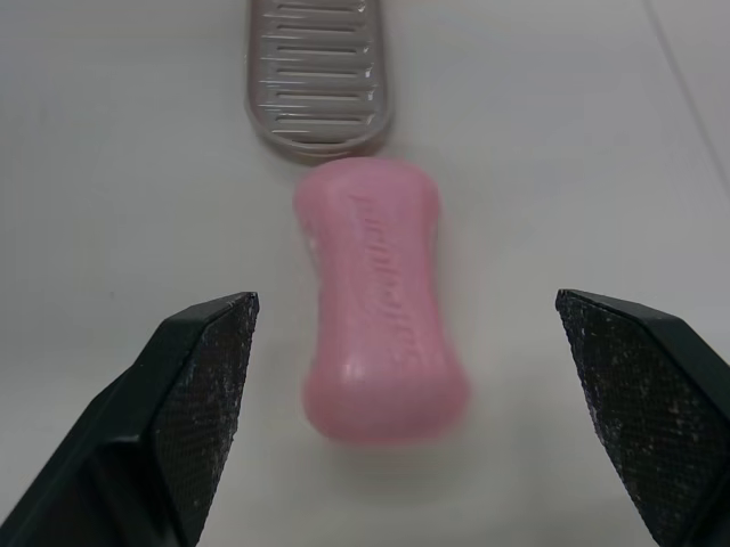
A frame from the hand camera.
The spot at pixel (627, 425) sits 3.0 in from the camera.
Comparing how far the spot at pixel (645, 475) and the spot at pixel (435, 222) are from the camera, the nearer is the spot at pixel (645, 475).
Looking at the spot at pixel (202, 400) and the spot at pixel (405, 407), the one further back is the spot at pixel (405, 407).
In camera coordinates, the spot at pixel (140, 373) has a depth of 2.5 in.
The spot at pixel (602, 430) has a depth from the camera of 3.3 in.
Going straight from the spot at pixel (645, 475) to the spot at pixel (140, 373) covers 3.1 in.
